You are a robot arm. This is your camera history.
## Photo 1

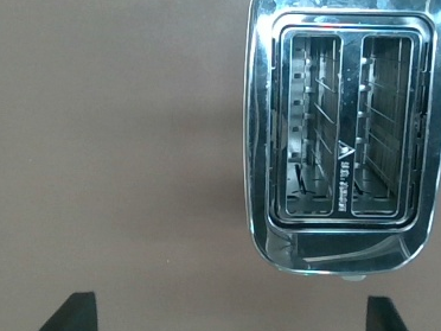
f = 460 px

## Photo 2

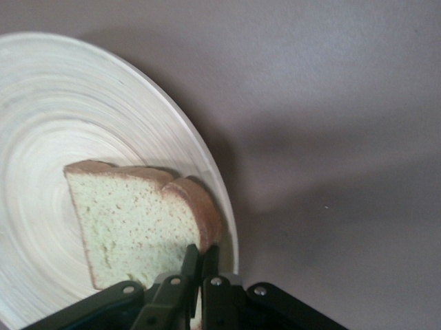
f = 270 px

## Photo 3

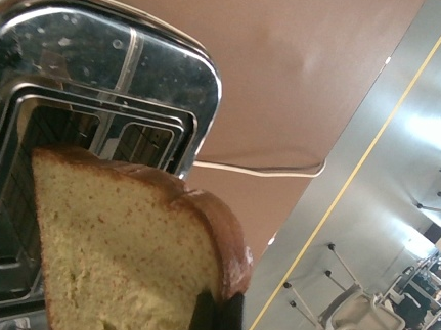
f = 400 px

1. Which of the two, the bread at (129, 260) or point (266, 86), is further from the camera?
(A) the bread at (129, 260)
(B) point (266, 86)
B
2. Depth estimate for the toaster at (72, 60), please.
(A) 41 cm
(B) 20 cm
B
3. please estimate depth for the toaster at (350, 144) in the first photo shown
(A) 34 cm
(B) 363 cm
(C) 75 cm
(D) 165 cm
A
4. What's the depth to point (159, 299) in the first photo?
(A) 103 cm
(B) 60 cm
B
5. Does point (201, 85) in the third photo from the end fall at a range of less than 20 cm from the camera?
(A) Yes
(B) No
B
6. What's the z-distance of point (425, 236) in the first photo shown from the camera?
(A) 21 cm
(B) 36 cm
B
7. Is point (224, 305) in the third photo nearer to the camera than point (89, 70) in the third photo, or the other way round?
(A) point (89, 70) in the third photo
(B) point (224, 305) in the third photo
B
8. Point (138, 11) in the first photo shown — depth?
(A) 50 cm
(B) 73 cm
A
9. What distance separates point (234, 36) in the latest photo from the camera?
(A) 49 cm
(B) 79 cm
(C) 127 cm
A
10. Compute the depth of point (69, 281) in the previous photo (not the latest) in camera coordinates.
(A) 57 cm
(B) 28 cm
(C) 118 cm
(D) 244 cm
B
